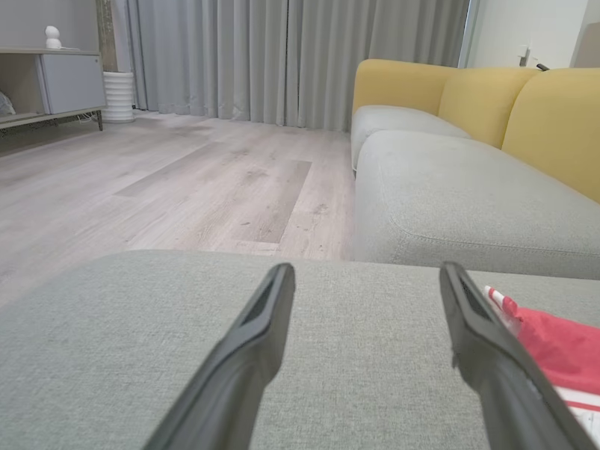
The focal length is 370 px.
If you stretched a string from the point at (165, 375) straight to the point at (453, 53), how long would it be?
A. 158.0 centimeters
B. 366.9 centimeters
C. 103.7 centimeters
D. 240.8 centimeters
B
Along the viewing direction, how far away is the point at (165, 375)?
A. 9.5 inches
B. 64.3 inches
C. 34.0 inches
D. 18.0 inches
A
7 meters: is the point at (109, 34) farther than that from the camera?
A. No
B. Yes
A
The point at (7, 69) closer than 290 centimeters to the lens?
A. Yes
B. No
A
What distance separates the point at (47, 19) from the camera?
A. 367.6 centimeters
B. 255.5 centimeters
B
